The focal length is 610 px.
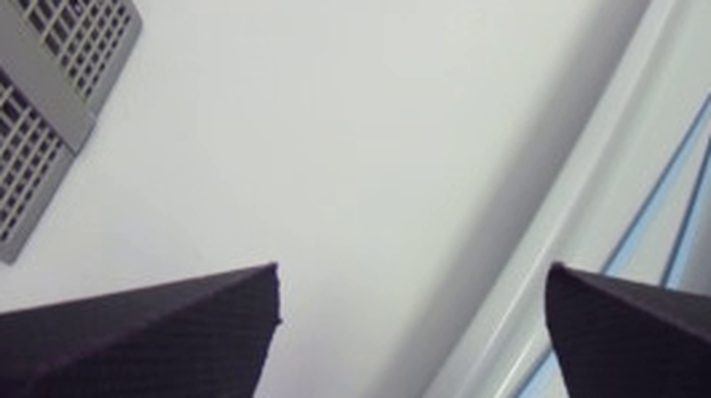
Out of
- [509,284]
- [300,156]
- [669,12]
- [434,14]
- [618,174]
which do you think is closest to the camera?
[509,284]

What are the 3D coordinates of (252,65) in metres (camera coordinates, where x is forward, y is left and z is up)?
(0.283, 0.050, 0.063)

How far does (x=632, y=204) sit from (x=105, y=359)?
0.728 ft

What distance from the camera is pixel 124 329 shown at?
2.63 inches

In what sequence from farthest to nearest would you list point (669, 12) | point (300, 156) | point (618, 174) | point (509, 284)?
point (300, 156) → point (618, 174) → point (669, 12) → point (509, 284)

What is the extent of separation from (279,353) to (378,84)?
126 millimetres

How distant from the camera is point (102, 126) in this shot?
277 millimetres

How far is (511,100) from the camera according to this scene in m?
0.260

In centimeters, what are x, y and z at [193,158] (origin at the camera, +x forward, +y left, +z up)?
(26.4, 7.2, 1.7)

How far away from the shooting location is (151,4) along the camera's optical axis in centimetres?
30.7

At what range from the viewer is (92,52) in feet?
0.847

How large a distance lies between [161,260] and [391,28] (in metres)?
0.151

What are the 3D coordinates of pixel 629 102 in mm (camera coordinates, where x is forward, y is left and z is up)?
(200, -98, 33)

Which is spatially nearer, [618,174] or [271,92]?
[618,174]

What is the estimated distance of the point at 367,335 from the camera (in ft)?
0.741

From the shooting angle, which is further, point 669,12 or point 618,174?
point 618,174

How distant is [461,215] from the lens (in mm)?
241

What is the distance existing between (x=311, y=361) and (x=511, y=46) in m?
0.168

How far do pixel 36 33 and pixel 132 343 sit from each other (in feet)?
0.658

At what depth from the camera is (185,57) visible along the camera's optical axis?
0.289 m

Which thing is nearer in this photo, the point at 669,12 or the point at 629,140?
the point at 669,12

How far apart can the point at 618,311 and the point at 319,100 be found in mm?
206

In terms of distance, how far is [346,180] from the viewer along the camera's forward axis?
25.3 centimetres
